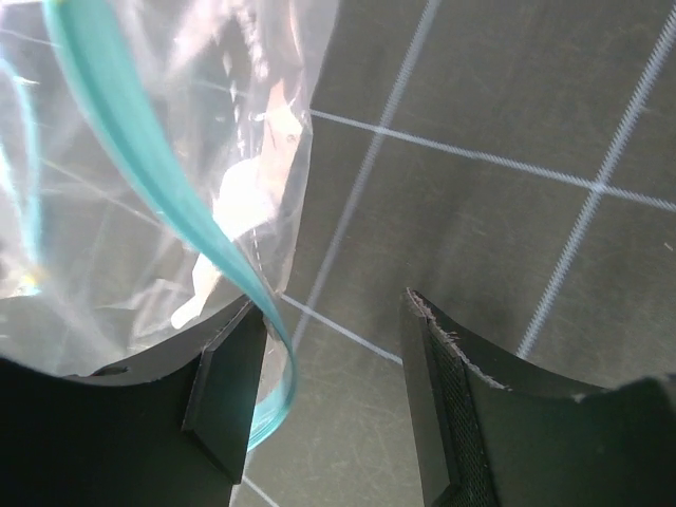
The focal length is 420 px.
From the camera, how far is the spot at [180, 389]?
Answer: ~6.9 cm
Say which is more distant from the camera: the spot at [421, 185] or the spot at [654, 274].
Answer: the spot at [421, 185]
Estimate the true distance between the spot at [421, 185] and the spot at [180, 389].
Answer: ~16.8 cm
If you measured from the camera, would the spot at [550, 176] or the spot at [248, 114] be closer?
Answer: the spot at [550, 176]
